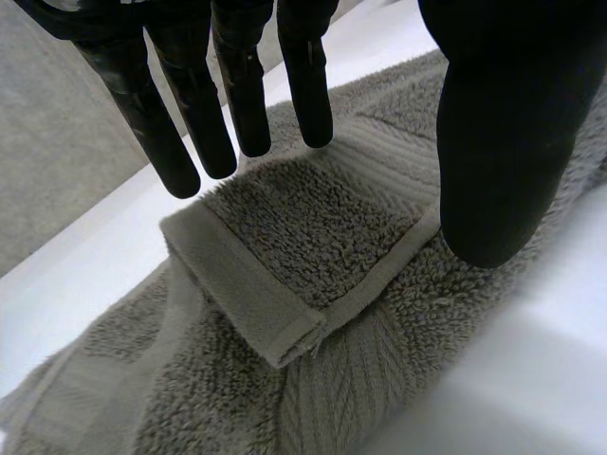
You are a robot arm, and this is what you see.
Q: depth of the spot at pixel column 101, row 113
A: Maybe 58.1 cm.
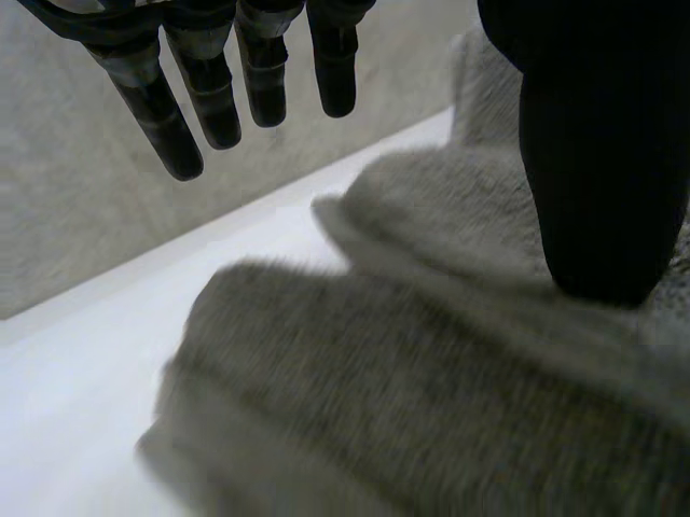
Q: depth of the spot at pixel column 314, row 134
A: Maybe 67.1 cm.
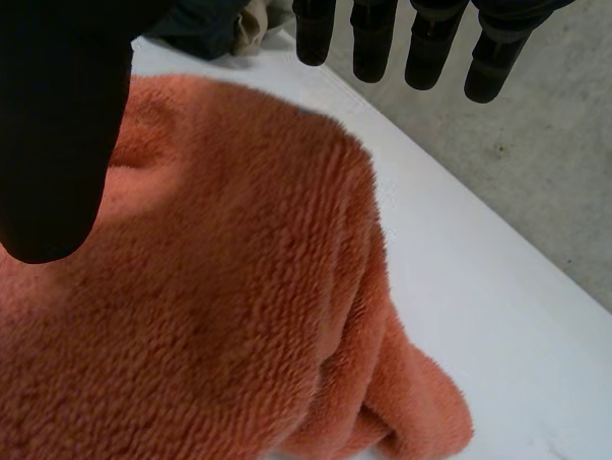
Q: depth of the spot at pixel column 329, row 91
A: Maybe 62.1 cm.
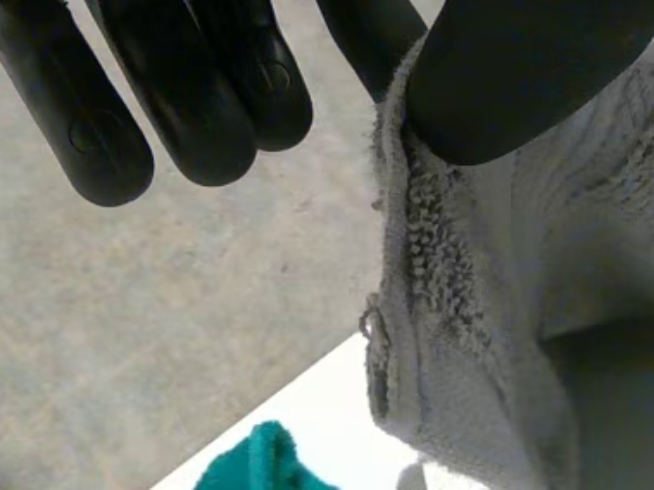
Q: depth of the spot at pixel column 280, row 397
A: Maybe 69.6 cm.
